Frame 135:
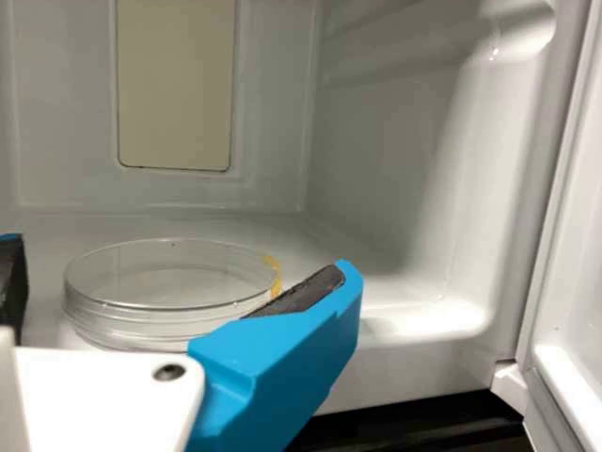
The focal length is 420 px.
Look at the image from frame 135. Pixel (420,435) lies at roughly 14.2 cm from the camera.
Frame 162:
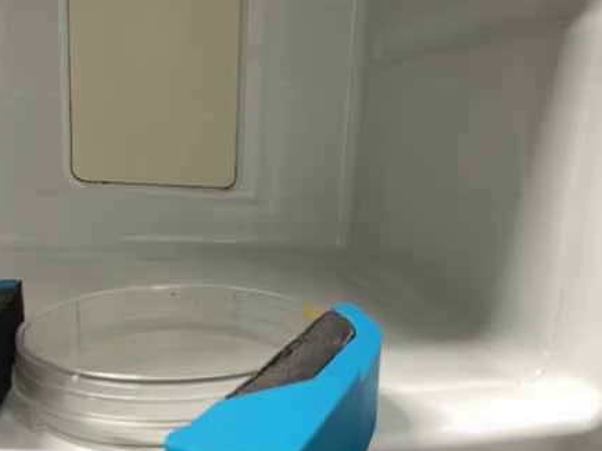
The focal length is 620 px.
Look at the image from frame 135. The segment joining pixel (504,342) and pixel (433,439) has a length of 4.1 cm.
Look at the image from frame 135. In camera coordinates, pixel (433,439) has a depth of 14.1 cm.
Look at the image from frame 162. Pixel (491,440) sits 13.0 cm from the camera.
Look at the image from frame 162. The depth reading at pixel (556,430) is 13.3 cm.
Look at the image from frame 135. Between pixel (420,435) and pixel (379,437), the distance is 1.4 cm.
